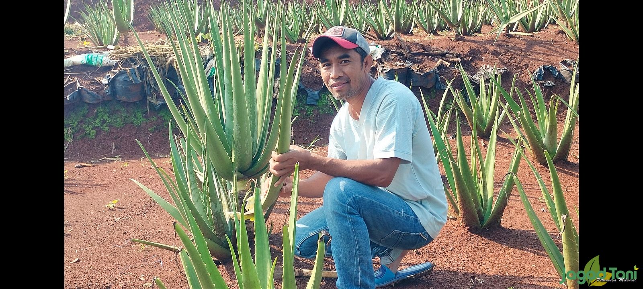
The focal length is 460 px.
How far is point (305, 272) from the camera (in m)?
2.029
